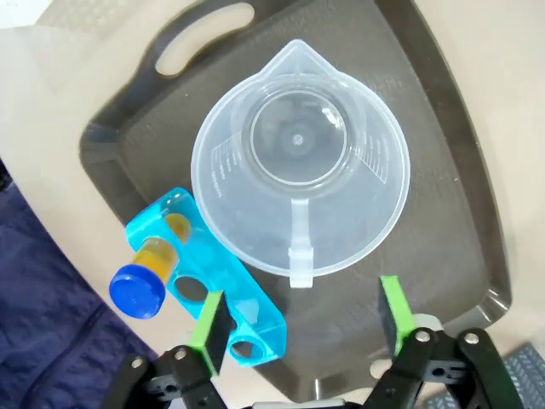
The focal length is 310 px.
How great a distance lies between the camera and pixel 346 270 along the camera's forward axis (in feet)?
0.919

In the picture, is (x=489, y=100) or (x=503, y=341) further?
(x=503, y=341)

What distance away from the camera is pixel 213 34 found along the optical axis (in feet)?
0.672

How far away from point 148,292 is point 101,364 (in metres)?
0.279

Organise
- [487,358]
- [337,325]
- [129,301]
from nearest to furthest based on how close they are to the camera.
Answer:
[487,358], [129,301], [337,325]

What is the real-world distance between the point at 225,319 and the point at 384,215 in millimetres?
89

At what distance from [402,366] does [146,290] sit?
5.51 inches

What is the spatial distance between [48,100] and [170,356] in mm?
281

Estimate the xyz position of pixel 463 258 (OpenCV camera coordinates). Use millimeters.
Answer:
(191, 50, 270)

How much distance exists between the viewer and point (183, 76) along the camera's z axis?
22.1 centimetres

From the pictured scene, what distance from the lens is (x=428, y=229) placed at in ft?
0.853

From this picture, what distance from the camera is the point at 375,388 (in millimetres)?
74

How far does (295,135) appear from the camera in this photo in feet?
0.771

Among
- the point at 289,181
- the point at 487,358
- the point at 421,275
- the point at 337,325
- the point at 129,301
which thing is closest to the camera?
the point at 487,358

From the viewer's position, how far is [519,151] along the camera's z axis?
0.750 feet

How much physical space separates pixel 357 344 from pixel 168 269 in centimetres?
23.5

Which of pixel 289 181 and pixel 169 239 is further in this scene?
pixel 289 181

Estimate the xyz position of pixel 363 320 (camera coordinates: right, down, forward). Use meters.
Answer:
(0.094, 0.118, 0.304)

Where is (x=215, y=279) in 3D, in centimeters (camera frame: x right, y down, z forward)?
(-4.6, 5.4, 23.2)

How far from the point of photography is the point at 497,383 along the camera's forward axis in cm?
6.3

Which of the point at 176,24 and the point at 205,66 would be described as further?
the point at 205,66

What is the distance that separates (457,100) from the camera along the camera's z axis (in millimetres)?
190

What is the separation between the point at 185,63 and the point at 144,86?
0.036 metres
